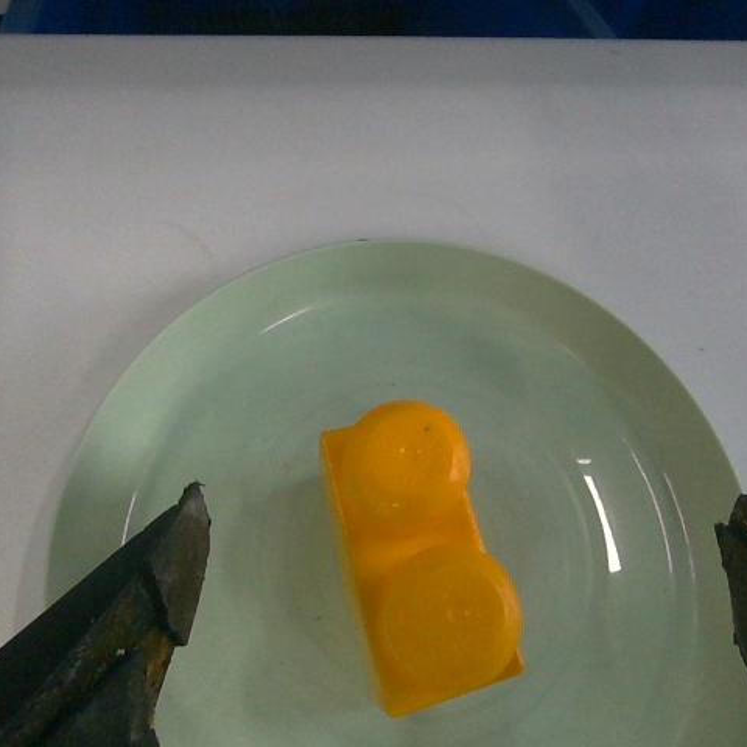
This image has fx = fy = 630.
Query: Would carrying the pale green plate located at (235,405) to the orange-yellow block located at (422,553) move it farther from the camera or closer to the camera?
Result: Closer.
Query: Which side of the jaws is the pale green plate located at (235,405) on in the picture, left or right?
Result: Left.
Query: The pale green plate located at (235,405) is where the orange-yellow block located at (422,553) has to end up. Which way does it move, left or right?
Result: Left.
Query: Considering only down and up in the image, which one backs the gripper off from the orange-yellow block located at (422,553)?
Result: Up.
